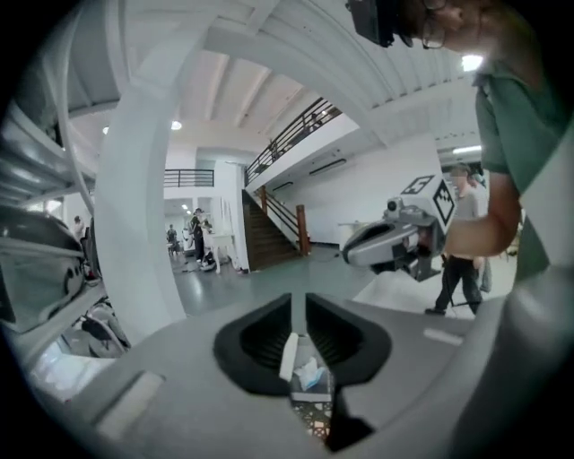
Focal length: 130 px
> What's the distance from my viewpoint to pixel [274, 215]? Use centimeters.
Close to 443.4 centimeters.
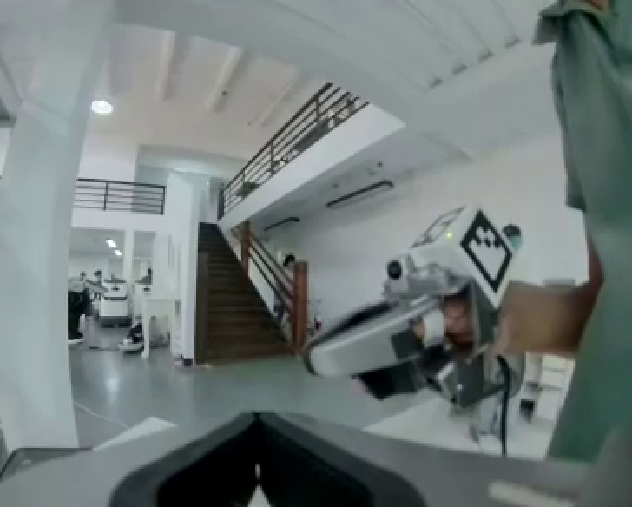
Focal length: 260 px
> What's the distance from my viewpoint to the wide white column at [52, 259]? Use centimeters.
Close to 58.6 centimeters.
